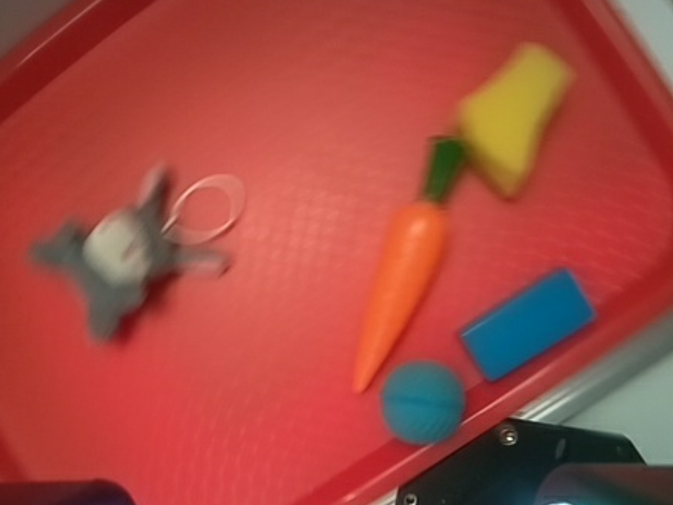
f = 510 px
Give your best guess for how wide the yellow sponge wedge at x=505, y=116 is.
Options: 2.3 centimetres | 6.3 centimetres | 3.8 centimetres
3.8 centimetres
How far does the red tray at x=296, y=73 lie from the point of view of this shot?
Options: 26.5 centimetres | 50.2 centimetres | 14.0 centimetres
26.5 centimetres
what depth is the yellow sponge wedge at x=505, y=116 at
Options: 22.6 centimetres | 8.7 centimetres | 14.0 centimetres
22.6 centimetres
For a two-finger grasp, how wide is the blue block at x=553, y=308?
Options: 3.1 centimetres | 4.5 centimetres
3.1 centimetres
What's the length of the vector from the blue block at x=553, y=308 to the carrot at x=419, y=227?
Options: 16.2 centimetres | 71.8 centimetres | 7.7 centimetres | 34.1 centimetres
7.7 centimetres
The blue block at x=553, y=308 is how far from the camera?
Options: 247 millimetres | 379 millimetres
247 millimetres
